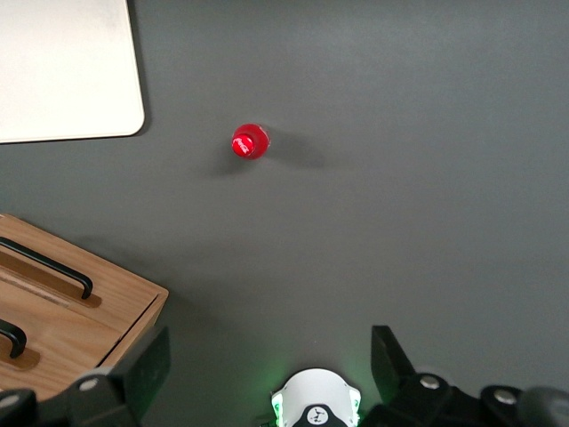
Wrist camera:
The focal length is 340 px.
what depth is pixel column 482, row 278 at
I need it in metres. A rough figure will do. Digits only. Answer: 0.68
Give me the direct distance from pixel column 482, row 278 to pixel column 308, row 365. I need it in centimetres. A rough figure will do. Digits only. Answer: 40
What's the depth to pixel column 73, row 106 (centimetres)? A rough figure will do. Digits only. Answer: 59
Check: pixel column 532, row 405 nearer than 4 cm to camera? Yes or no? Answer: no
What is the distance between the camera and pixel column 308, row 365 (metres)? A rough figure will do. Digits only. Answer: 0.73
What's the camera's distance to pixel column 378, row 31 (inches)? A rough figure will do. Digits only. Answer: 22
